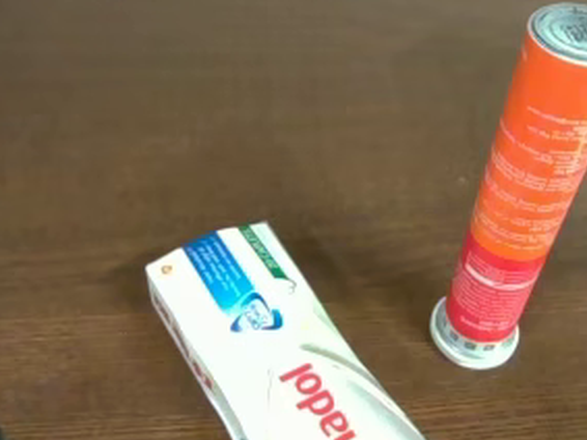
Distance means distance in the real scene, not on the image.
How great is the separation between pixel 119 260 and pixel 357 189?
112mm

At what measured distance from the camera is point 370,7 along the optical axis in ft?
1.410

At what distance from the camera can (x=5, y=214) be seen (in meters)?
0.304

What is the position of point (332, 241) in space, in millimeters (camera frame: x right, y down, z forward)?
(18, 10, 296)

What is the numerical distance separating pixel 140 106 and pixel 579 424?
25.6 centimetres

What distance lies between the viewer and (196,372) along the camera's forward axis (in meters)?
0.232

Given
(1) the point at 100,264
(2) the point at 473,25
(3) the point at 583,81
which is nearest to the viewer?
(3) the point at 583,81

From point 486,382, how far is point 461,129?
149 millimetres

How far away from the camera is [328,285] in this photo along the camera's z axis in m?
0.280

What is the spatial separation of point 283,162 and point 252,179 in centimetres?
1.9

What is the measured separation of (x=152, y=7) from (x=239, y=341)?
0.886 feet

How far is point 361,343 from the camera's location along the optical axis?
0.261m

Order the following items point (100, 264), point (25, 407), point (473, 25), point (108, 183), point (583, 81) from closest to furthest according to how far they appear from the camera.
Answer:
point (583, 81), point (25, 407), point (100, 264), point (108, 183), point (473, 25)

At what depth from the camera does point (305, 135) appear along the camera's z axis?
0.343 meters

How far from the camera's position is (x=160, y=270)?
0.813ft

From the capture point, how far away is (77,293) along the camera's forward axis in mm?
276

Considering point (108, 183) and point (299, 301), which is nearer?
point (299, 301)

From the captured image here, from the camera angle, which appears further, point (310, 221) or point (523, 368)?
point (310, 221)

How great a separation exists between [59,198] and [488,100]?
0.227 meters

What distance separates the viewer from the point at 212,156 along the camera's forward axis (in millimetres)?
331

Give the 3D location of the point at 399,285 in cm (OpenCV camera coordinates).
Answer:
(4.5, 2.7, 28.0)

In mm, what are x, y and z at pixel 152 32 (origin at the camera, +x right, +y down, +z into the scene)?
(-82, -110, 403)

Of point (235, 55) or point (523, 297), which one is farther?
point (235, 55)
